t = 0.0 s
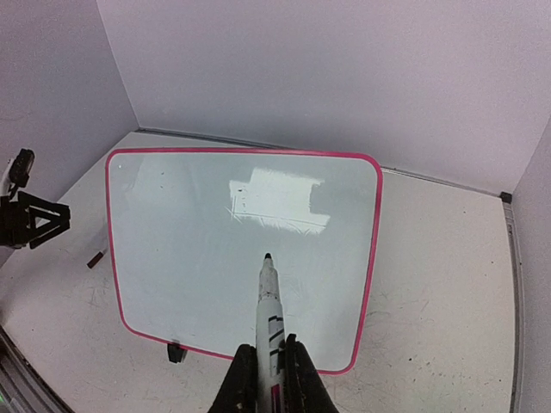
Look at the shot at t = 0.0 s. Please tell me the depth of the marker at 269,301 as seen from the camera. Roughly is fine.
About 4 in.
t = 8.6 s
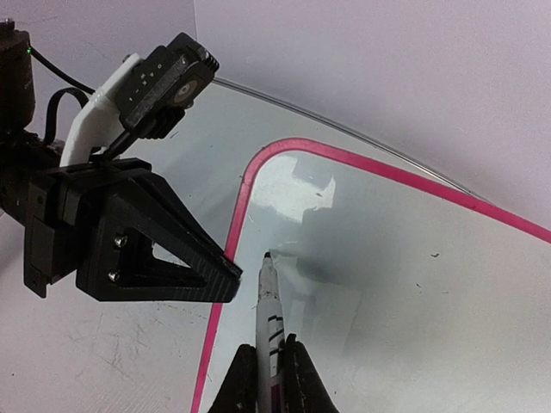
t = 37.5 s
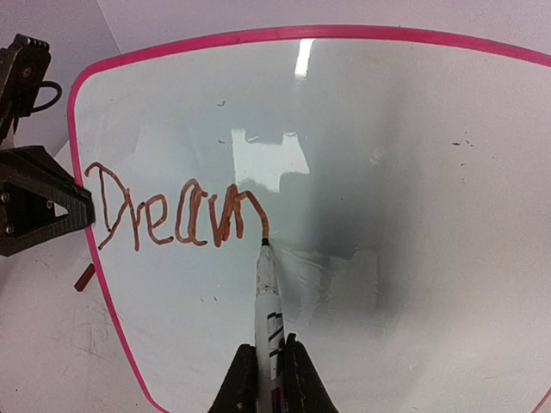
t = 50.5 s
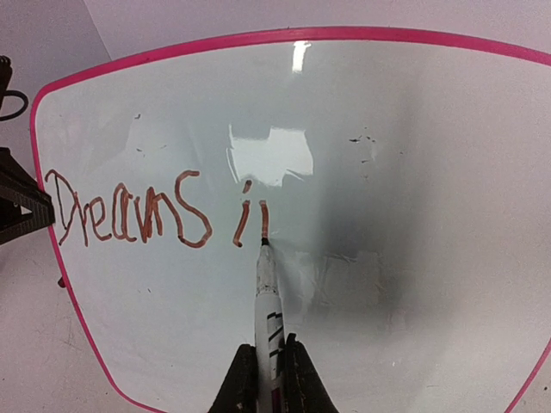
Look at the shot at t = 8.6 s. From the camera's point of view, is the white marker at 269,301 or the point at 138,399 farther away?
The point at 138,399.
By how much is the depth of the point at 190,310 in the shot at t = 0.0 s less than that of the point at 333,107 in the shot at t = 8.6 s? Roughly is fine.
9 in.
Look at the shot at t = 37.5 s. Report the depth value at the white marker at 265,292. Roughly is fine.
About 4 in.
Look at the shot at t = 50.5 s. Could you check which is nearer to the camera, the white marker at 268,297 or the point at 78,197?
The white marker at 268,297.
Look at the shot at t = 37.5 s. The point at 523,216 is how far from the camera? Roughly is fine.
About 5 in.
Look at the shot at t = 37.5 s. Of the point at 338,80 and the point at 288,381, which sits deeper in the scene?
The point at 338,80.
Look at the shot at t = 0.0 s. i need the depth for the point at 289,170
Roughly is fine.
About 12 in.
